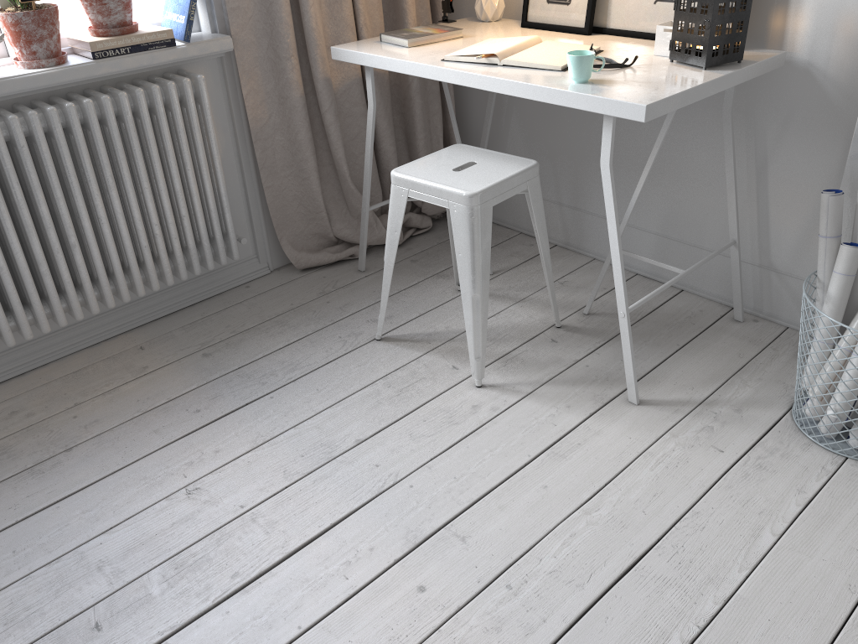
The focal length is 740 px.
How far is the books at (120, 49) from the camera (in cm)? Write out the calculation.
Opposite edges: (75, 53), (175, 43)
Real size: about 28.6 cm
Size in the image = sqrt((175 - 75)^2 + (53 - 43)^2) = 100 px
Distance = focal length * real size / size in the image = 740 * 28.6 / 100 = 211.6 cm
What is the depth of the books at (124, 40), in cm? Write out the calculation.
Opposite edges: (61, 42), (174, 34)
Real size: about 31.7 cm
Size in the image = sqrt((174 - 61)^2 + (42 - 34)^2) = 113 px
Distance = focal length * real size / size in the image = 740 * 31.7 / 113 = 207.6 cm
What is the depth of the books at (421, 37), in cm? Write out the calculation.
Opposite edges: (382, 42), (462, 29)
Real size: about 24.7 cm
Size in the image = sqrt((462 - 382)^2 + (42 - 29)^2) = 81 px
Distance = focal length * real size / size in the image = 740 * 24.7 / 81 = 225.7 cm
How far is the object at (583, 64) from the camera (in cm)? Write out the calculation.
Opposite edges: (581, 49), (581, 83)
Real size: about 7.8 cm
Size in the image = 83 - 49 = 34 px
Distance = focal length * real size / size in the image = 740 * 7.8 / 34 = 169.8 cm
